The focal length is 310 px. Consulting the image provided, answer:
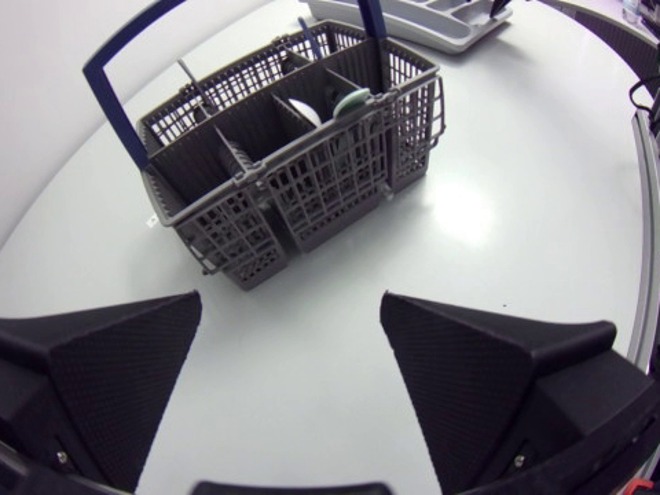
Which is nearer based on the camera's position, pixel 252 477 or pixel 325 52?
pixel 252 477

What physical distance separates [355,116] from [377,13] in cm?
11.1

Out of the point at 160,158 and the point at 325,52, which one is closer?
the point at 160,158

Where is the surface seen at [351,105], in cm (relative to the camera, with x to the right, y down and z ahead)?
(1.4, -8.3, 17.0)

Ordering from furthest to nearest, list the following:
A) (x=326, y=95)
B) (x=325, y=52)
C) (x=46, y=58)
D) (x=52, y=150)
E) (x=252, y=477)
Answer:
(x=52, y=150) → (x=46, y=58) → (x=325, y=52) → (x=326, y=95) → (x=252, y=477)

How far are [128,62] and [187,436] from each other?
0.682m

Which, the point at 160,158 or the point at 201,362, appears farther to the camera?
the point at 201,362

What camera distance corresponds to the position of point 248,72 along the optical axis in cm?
25.3

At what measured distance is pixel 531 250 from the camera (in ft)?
0.777

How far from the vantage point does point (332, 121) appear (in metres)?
0.173

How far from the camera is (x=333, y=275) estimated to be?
0.846 feet

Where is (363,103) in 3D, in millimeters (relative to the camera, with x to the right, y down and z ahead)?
(22, -87, 175)

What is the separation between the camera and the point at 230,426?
20.8 cm

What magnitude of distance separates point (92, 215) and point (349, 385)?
40.3cm

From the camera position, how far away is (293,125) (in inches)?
8.30

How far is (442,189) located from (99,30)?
668mm

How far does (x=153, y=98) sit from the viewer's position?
0.476 m

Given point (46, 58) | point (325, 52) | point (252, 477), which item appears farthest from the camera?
point (46, 58)

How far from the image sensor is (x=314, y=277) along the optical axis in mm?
260

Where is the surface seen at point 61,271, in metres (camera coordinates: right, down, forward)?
(-0.365, 0.042, 0.311)

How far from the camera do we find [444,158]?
11.69 inches

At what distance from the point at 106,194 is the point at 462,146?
473 millimetres

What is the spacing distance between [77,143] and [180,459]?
622mm
